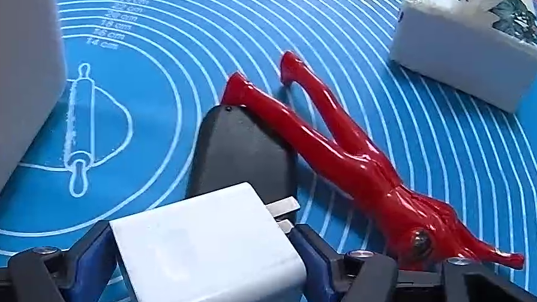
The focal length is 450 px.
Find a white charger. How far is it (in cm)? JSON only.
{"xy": [208, 265], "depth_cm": 11.3}
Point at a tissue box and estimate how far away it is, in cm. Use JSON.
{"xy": [466, 27], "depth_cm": 21.4}
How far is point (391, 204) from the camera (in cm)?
16.8
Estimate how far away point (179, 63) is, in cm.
25.6
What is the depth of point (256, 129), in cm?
20.2
